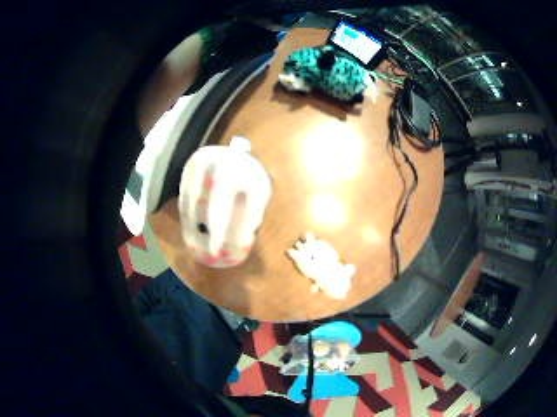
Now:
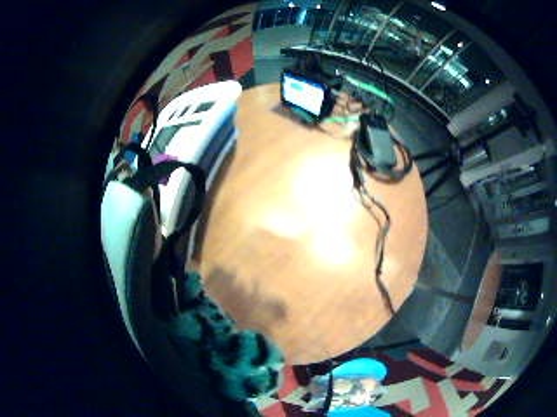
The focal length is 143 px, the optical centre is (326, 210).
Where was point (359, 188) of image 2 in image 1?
[394, 142]
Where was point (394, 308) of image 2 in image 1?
[399, 271]
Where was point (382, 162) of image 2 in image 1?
[418, 127]
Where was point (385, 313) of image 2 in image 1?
[389, 275]
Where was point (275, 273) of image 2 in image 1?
[293, 211]
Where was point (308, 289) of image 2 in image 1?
[326, 234]
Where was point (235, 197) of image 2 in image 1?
[260, 120]
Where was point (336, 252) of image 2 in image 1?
[361, 200]
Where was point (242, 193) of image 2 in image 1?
[269, 118]
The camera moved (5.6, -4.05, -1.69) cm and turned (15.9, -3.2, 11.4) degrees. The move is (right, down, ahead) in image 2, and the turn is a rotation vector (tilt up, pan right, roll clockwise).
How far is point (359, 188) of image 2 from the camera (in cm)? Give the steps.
Match in image 1: (394, 142)
Lens distortion: too large to triangulate
Estimated depth ≈ 27.7 cm
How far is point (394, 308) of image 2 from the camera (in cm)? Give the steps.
Match in image 1: (399, 271)
Lens distortion: too large to triangulate
Estimated depth ≈ 23.4 cm
